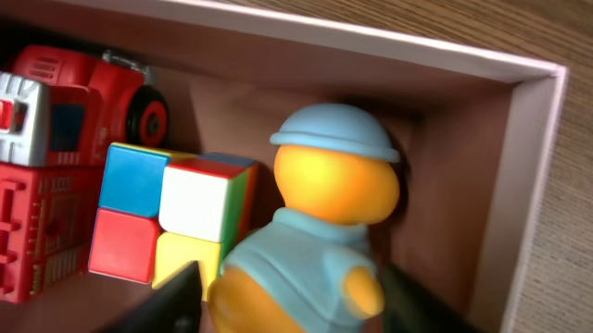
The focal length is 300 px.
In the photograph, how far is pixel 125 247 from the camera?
4.30 inches

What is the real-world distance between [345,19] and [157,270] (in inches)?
5.55

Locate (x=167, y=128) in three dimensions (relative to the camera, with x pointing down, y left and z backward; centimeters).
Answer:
(-1.9, 6.4, -15.2)

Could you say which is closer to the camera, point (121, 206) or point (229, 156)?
point (121, 206)

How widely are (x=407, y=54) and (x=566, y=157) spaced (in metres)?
0.136

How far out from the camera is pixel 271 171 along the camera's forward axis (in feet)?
0.505

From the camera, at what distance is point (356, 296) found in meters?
0.085

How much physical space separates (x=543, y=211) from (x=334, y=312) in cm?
13.4

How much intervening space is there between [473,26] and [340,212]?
0.120 meters

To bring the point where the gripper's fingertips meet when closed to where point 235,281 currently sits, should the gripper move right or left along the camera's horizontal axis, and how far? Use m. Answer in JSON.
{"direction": "left", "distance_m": 0.017}

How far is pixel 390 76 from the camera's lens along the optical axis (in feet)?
0.289

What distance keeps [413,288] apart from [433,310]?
0.033ft

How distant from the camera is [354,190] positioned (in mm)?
105

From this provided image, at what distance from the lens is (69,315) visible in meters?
0.170

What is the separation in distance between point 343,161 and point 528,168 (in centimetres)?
5.2

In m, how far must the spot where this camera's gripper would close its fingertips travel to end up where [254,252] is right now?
0.014

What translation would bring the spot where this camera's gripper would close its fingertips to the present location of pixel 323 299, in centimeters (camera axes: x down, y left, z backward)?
(0.3, -0.9, 0.9)

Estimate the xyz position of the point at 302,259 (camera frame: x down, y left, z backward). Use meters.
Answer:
(0.029, -0.003, -0.093)

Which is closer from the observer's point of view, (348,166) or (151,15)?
(151,15)

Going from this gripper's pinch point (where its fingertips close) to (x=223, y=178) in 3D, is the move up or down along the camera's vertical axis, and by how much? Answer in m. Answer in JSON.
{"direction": "up", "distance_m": 0.030}

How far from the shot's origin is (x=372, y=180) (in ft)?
0.349

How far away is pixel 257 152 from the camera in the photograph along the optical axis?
0.154 m

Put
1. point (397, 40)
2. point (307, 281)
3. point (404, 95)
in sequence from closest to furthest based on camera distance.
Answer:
point (397, 40), point (307, 281), point (404, 95)

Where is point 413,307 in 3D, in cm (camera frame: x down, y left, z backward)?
(3.2, -2.7, -6.7)

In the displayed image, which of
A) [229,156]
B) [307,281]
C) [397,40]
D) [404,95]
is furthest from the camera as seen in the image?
[229,156]

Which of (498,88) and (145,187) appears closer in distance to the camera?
(498,88)

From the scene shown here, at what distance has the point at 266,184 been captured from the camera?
15.4cm
